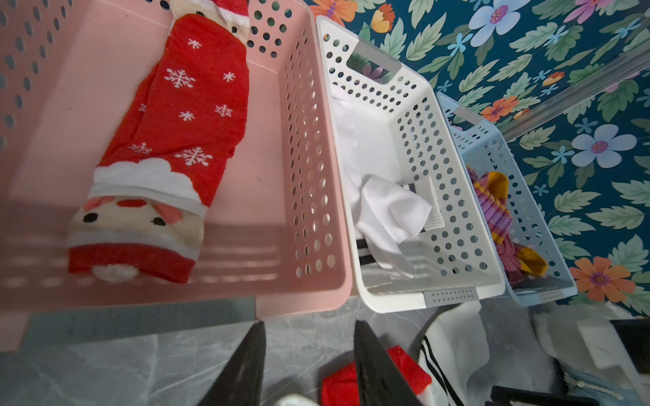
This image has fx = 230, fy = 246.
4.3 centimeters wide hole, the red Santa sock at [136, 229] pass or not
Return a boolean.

False

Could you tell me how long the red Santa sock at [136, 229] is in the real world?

It's about 23.9 centimeters long.

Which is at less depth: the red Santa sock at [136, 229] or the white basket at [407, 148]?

That's the red Santa sock.

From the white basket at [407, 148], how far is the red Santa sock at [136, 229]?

Around 36.5 centimeters.

